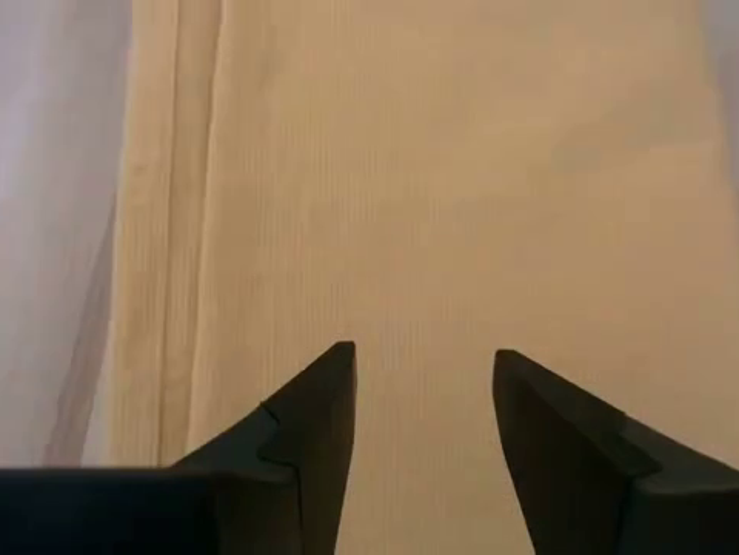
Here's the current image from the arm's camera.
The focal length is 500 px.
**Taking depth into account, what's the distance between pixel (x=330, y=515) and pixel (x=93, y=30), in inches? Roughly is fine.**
approx 7 inches

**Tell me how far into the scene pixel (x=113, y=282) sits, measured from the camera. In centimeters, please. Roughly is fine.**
Around 16 centimeters.

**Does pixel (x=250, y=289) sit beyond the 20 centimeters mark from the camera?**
no

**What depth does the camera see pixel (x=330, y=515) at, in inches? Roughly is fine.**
The depth is 3 inches.

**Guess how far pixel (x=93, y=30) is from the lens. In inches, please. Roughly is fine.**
The depth is 7 inches.

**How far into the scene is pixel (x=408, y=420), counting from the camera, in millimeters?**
Pixel (x=408, y=420) sits about 147 millimeters away.

